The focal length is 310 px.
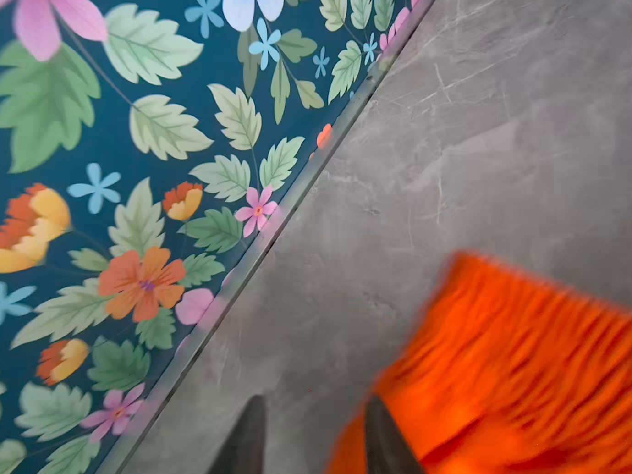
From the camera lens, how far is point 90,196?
22.6 centimetres

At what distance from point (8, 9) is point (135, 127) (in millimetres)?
83

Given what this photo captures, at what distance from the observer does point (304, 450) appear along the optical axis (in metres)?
0.254

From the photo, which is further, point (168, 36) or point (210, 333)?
point (210, 333)

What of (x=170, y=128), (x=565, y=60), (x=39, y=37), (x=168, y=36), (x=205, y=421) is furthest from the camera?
(x=565, y=60)

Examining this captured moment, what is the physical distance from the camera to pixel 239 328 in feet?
1.044

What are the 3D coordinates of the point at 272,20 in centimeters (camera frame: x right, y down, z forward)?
(-4.0, -18.8, 28.6)

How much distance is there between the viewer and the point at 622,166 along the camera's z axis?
263 millimetres

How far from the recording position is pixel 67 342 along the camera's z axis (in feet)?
0.831

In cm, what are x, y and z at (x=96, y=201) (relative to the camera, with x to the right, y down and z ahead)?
(-16.5, -2.5, 23.1)

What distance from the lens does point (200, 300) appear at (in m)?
0.348

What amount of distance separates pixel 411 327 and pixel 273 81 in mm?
259

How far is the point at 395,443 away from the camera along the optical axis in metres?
0.072

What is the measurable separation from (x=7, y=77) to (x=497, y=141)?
0.382 metres

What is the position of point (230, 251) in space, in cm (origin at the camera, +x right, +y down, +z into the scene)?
(-10.0, 1.6, 35.6)

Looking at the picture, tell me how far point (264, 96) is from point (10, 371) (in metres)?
0.298

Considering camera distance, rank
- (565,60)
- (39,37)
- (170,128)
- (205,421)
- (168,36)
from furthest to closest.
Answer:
(565,60) → (205,421) → (170,128) → (168,36) → (39,37)

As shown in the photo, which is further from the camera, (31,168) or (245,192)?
(245,192)

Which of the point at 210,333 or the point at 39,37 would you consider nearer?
the point at 39,37

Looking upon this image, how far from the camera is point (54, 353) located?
24.9 cm

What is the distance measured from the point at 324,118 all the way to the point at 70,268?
11.88 inches

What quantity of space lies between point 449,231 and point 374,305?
0.316 ft

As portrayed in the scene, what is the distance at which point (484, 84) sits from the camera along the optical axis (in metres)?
0.342
